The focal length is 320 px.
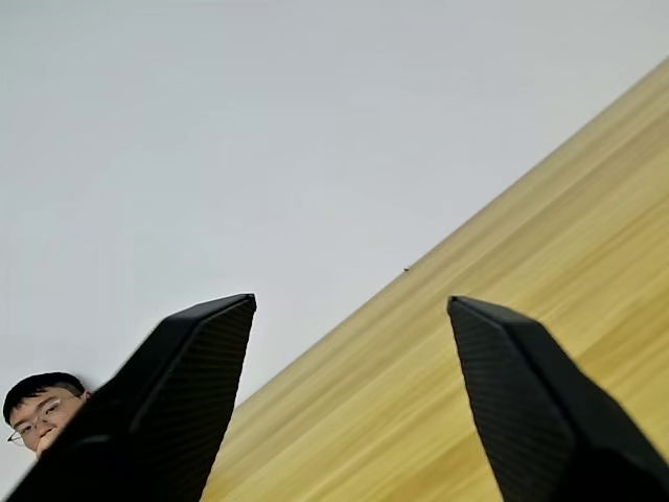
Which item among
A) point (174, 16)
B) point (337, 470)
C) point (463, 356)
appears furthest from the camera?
point (174, 16)

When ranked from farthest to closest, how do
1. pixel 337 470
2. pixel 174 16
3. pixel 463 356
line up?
pixel 174 16, pixel 337 470, pixel 463 356

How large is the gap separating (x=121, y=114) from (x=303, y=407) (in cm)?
65.8

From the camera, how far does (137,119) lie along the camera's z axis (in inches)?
24.52

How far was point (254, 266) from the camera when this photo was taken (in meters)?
0.70

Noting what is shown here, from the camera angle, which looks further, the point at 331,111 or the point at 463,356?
the point at 331,111

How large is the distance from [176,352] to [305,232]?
25.02 inches

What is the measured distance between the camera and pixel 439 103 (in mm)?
643

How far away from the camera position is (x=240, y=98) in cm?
62.1

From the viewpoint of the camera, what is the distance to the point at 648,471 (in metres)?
0.04

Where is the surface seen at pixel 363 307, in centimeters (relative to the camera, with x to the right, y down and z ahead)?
(5.4, 8.6, 74.0)

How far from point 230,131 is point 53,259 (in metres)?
0.47

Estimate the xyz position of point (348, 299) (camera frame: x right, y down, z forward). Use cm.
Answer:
(1.9, 6.5, 72.5)

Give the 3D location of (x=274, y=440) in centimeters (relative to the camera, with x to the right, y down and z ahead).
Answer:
(-10.9, 27.9, 52.3)

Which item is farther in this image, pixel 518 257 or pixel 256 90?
pixel 256 90

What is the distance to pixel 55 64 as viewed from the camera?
24.01 inches

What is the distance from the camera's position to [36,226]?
2.147 feet

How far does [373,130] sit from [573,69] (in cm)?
42.2

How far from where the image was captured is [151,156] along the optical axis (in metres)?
0.64

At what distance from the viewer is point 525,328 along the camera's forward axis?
0.07m

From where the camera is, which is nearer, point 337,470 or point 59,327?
point 337,470

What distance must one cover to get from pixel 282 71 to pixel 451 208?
43.8 cm

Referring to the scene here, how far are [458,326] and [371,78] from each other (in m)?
0.67
